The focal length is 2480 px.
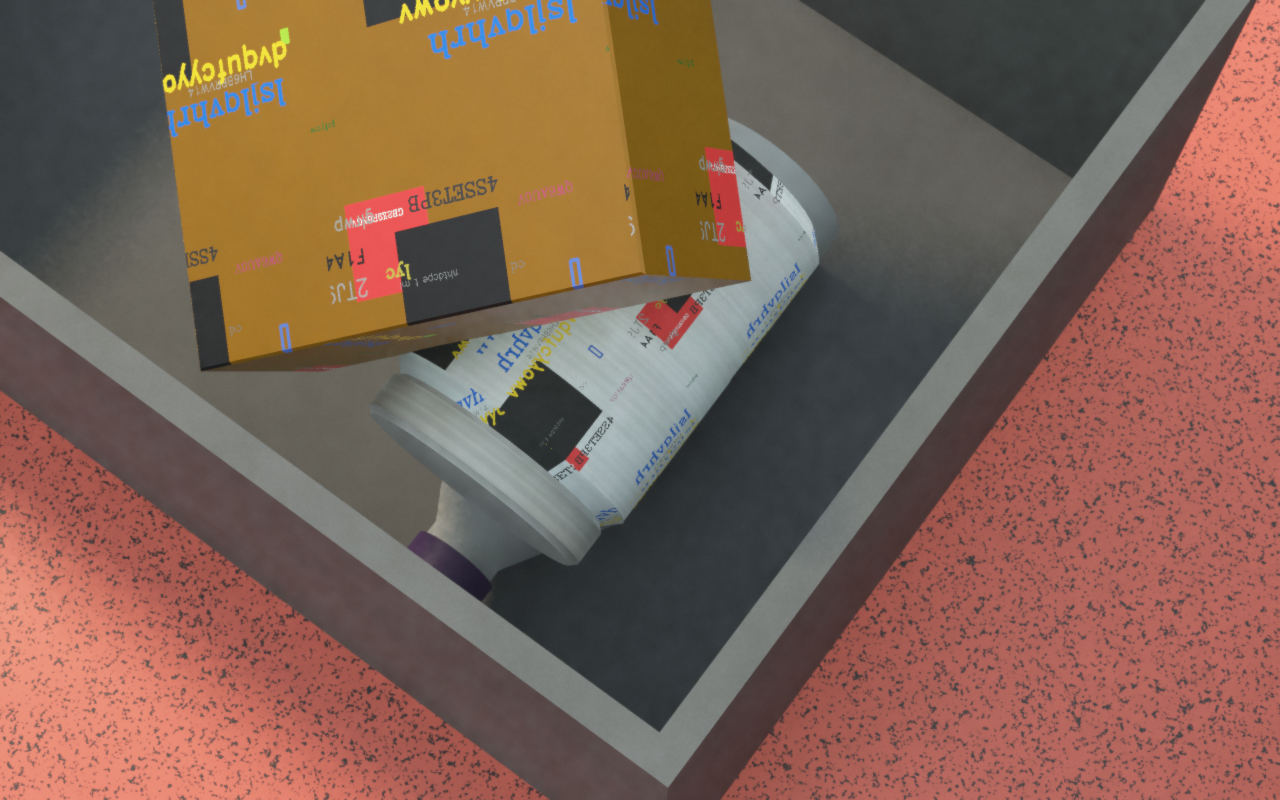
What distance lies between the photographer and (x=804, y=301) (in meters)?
0.87

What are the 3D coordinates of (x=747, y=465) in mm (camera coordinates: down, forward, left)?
(23, 852, -37)

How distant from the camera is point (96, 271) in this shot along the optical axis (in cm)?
87.5

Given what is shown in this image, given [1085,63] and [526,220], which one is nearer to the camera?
[526,220]

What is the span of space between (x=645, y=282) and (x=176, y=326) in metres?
0.29

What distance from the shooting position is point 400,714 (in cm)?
82.6

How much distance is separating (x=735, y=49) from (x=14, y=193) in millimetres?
265

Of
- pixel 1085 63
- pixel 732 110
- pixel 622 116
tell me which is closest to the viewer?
pixel 622 116

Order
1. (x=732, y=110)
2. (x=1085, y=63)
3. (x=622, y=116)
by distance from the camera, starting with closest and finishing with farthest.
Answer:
(x=622, y=116) < (x=1085, y=63) < (x=732, y=110)

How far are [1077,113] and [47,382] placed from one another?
35.5 cm

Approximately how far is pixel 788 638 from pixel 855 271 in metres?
0.22

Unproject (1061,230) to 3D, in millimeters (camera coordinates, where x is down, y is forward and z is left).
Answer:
(-48, 701, -119)

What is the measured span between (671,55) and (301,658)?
285 millimetres

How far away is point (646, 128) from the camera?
0.63m

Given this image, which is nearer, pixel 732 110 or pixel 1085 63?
pixel 1085 63

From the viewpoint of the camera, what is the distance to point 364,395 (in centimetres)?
86.0

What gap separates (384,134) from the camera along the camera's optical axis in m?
0.66

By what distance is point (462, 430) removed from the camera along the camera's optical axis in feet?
2.31

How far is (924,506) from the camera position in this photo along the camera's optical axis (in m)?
0.81

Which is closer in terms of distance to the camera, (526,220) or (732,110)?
(526,220)

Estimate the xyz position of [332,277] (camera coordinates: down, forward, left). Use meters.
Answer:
(-0.033, 0.668, 0.083)

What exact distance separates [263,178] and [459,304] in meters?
0.07

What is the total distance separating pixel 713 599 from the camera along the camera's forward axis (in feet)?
2.75
